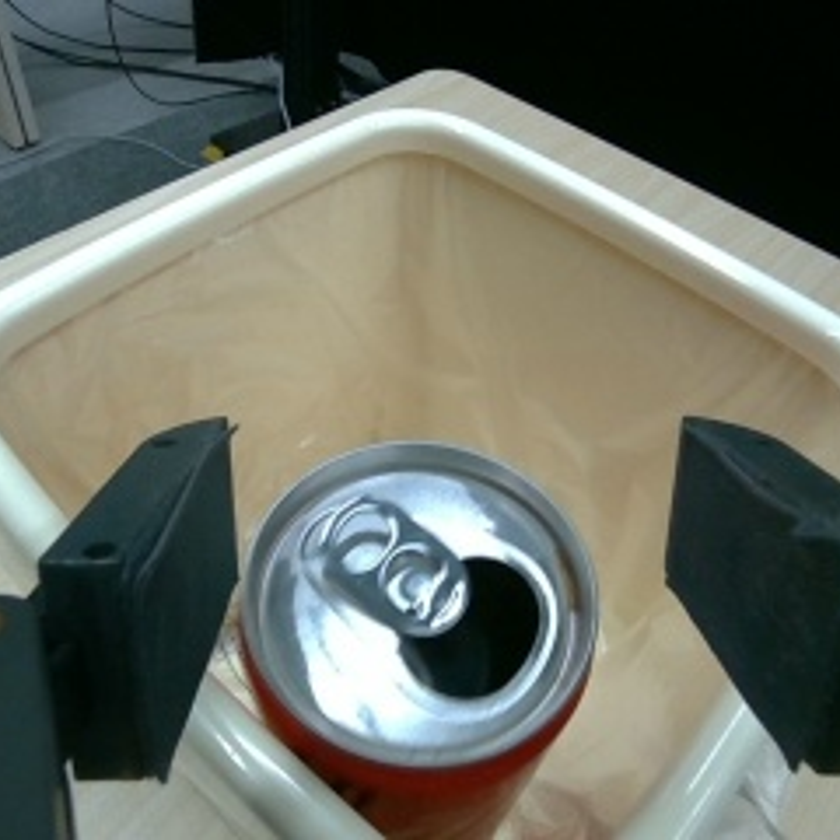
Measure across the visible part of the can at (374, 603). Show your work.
True size ≈ 5.3 cm
Edges: (261, 531), (562, 723)
Apparent size = √((562 − 261)² + (723 − 531)²) = 357 px
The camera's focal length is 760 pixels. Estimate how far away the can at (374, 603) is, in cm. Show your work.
Distance = focal length × true size / apparent size = 760 × 5.3 / 357 = 11.3 cm
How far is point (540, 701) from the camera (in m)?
0.108
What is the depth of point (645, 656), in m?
0.255
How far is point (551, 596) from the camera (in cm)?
11.8
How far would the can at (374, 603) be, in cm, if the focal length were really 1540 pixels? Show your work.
Distance = focal length × true size / apparent size = 1540 × 5.3 / 357 = 22.9 cm
